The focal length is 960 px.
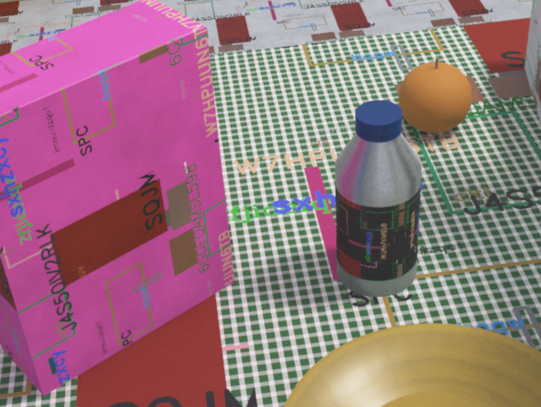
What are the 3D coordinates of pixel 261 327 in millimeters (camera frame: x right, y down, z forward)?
(-6, 85, 660)

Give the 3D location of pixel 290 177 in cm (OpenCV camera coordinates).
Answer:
(1.6, -2.1, 79.6)

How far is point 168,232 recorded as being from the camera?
63.0 cm

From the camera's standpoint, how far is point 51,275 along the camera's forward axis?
580 mm

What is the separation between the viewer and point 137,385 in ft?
2.05

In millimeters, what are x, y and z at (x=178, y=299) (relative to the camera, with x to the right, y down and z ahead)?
(-64, 66, 666)

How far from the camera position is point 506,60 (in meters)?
0.92

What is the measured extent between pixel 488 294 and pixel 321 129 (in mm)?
243

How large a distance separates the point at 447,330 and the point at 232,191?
23.9 centimetres

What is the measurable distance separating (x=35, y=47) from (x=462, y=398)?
33.4cm

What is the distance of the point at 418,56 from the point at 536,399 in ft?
1.45

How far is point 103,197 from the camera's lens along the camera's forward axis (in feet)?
1.90

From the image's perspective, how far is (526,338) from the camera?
0.64 m

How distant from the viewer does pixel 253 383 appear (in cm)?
62.1

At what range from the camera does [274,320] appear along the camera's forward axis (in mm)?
665

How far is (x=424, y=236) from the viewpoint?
727mm
